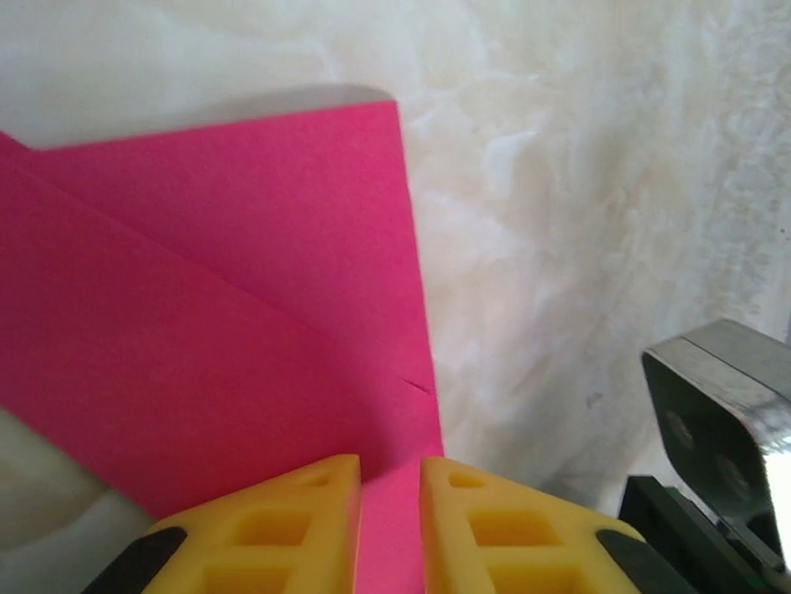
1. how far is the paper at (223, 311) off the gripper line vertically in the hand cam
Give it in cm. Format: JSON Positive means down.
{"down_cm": -4.0}
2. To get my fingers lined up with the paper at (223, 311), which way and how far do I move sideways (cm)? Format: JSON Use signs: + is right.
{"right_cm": -2.5}
